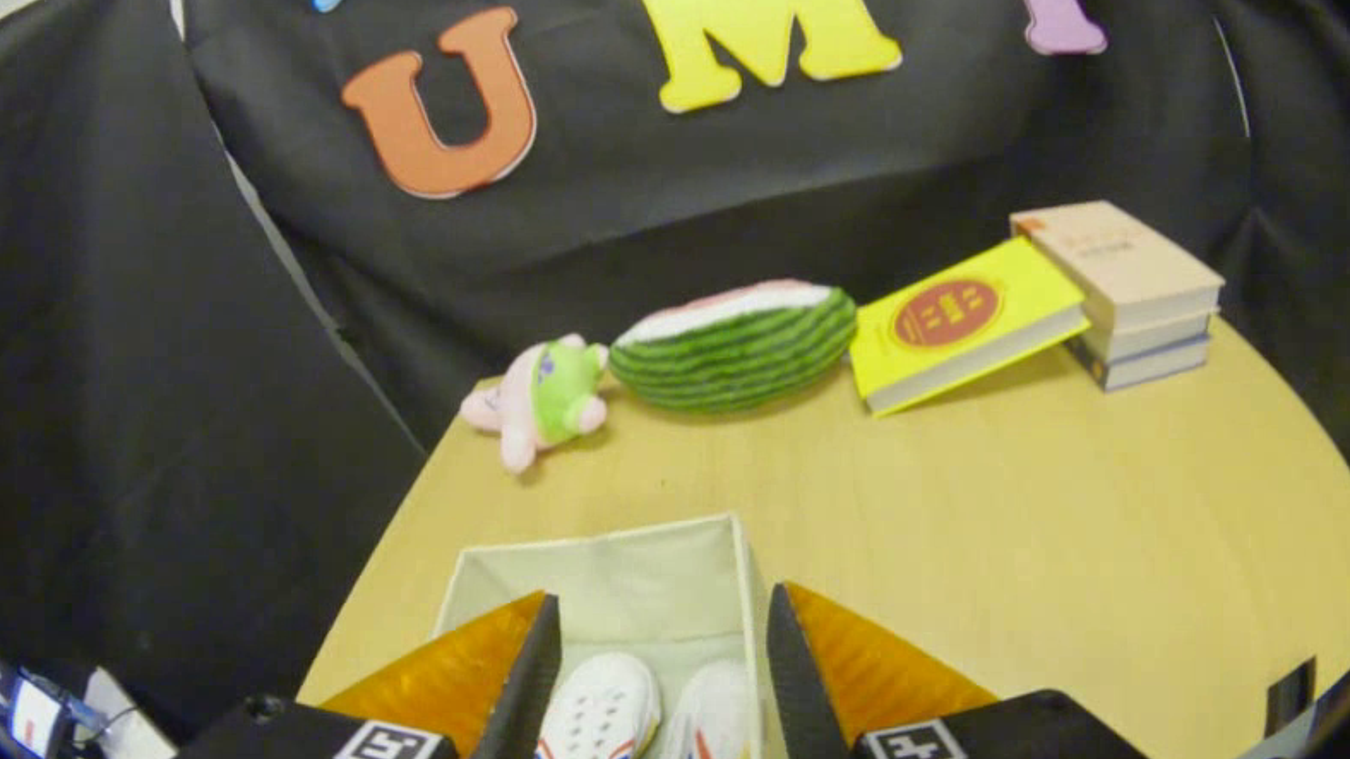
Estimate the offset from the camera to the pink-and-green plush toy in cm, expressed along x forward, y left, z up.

(62.6, 13.5, -4.0)

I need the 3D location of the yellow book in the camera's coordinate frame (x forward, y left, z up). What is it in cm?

(52.6, -34.2, 7.5)

